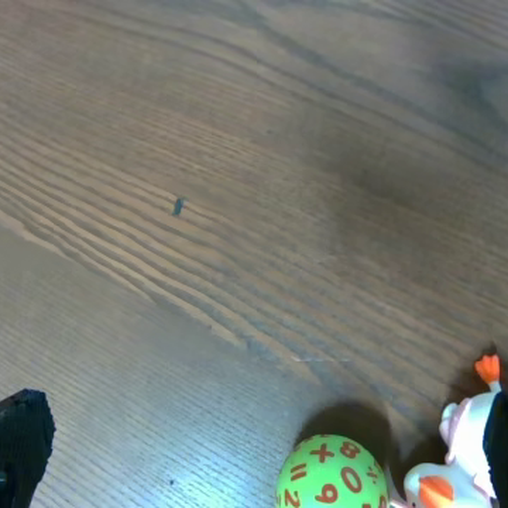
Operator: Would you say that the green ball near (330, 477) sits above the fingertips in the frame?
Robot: No.
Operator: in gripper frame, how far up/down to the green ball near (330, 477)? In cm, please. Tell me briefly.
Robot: Go 14.8 cm down.
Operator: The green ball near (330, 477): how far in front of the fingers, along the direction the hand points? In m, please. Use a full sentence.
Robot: To be level with the green ball near (330, 477), the gripper must still advance 0.101 m.
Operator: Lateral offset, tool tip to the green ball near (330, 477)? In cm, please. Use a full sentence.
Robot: The left/right gap between the gripper fingers and the green ball near (330, 477) measures 3.9 cm to the right.
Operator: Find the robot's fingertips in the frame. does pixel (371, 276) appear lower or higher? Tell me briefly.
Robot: In the frame, pixel (371, 276) appears higher than the robot's fingertips.
